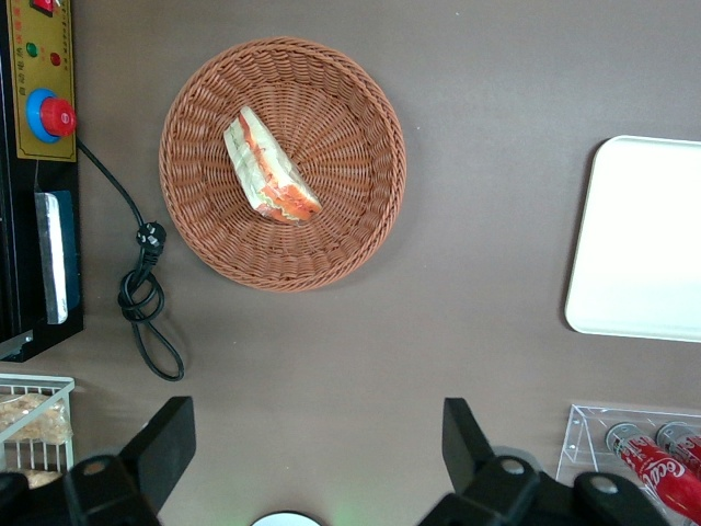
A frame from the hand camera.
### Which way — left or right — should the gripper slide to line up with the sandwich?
left

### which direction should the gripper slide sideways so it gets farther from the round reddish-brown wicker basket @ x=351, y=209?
left

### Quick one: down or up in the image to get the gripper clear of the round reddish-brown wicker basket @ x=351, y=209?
down

